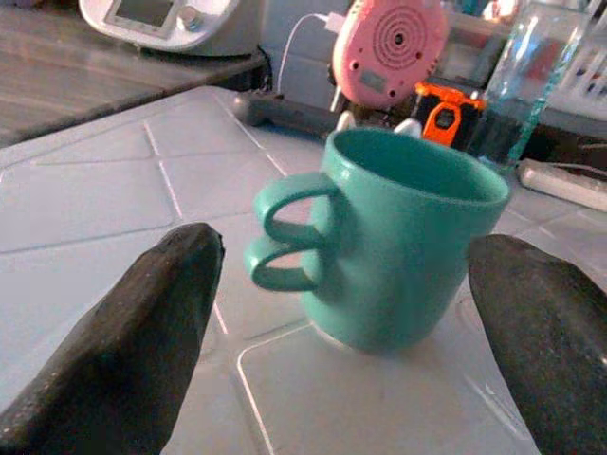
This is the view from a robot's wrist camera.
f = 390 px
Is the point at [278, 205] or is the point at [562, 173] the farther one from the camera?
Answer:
The point at [562, 173] is the more distant one.
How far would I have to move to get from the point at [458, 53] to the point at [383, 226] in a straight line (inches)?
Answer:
roughly 18.4 in
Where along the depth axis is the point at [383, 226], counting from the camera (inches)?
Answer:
5.8 in.
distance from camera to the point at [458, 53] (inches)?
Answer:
Roughly 20.3 in from the viewpoint.
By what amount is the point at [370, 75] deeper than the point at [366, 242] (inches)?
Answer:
My estimate is 12.4 in.
